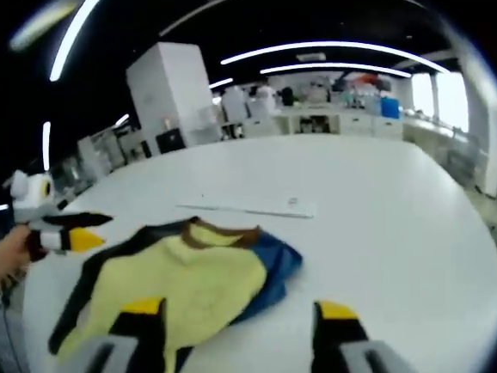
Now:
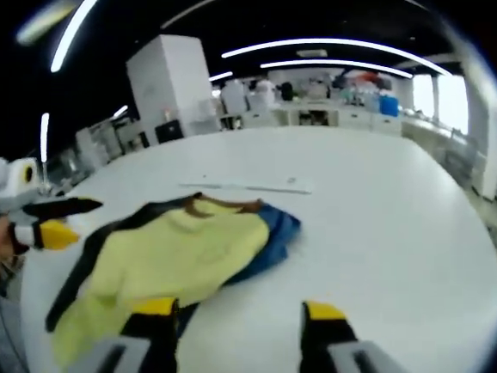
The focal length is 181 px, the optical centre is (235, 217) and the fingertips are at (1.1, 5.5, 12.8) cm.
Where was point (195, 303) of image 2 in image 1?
[189, 346]
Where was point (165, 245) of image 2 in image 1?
[160, 277]
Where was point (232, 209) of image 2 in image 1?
[230, 238]
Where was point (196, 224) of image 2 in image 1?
[192, 255]
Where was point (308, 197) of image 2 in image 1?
[309, 221]
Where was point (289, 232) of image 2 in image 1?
[288, 269]
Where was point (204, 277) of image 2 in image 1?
[198, 319]
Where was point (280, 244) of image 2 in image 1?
[279, 283]
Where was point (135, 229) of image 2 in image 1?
[131, 256]
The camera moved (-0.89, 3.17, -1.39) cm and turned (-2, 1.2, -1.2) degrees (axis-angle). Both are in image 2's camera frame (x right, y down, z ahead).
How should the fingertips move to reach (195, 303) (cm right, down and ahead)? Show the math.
Match in image 1: (189, 346)
Lens distortion: too large to triangulate
Estimated depth ~ 16.0 cm
Right of the camera ~ -4.0 cm
Down from the camera ~ 8.4 cm
From the fingertips = (right, down, depth) - fingertips = (-4.0, 8.4, 16.0) - (1.1, 5.5, 12.8) = (-5.1, 2.9, 3.2) cm
Is that point where the fingertips would close? no
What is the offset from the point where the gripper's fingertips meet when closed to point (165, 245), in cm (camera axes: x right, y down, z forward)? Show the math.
Match in image 1: (160, 277)
Lens distortion: too large to triangulate
Estimated depth ~ 22.9 cm
Right of the camera ~ -9.5 cm
Down from the camera ~ 3.8 cm
From the fingertips = (right, down, depth) - fingertips = (-9.5, 3.8, 22.9) - (1.1, 5.5, 12.8) = (-10.6, -1.7, 10.1) cm
Is that point where the fingertips would close? no
